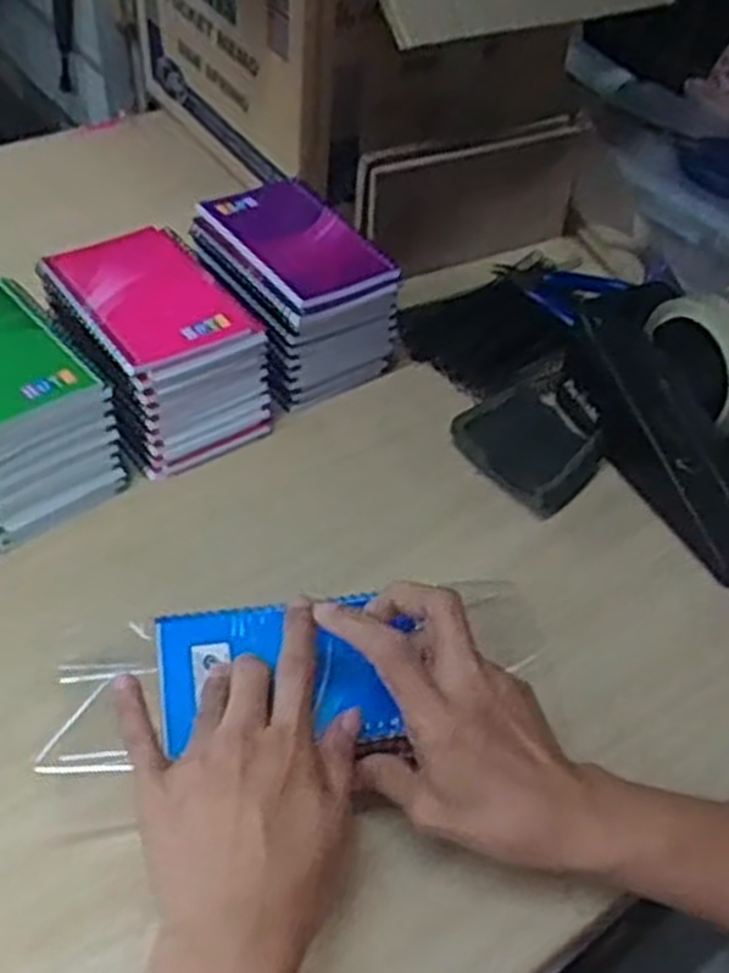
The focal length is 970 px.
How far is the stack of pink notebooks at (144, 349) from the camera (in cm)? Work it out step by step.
Endpoints: (112, 238), (227, 452)
Actual size ≈ 16.2 cm
Apparent size = sqrt((227 - 112)^2 + (452 - 238)^2) = 243 px
Distance = focal length * actual size / apparent size = 970 * 16.2 / 243 = 64.7 cm
